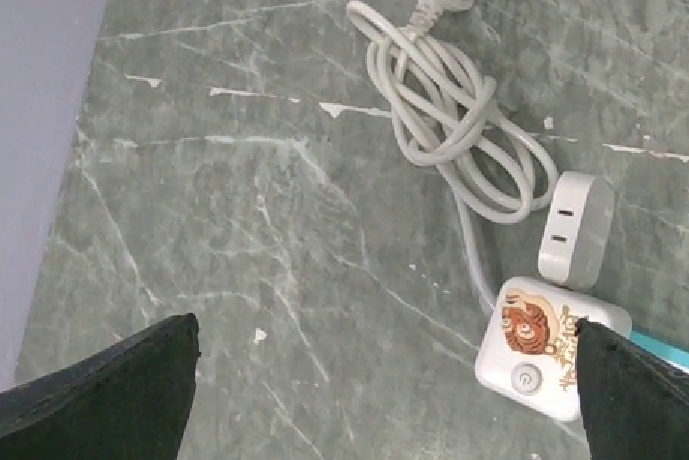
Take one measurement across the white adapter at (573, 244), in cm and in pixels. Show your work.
Real size ≈ 5.4 cm
Opposite edges: (563, 285), (590, 176)
Size in the image = sqrt((590 - 563)^2 + (285 - 176)^2) = 112 px
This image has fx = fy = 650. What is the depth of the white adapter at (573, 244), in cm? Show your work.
Depth = focal length * real size / size in the image = 650 * 5.4 / 112 = 31.3 cm
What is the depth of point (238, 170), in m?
0.515
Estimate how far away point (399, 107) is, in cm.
41.6
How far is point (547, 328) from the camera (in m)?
0.303
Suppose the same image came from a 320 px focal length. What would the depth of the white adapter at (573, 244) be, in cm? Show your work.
Depth = focal length * real size / size in the image = 320 * 5.4 / 112 = 15.4 cm
